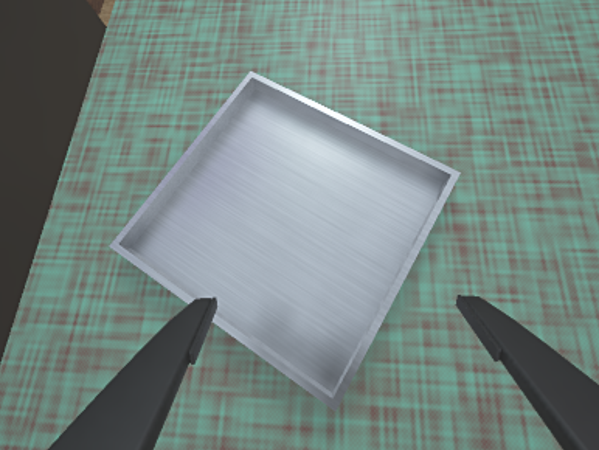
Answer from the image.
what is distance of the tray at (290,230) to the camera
0.199 m
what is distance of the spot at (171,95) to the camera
0.238 m
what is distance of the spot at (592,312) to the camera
0.176 m
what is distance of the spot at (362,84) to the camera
0.227 m
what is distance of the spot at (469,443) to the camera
0.166 m
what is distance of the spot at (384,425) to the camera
0.171 m
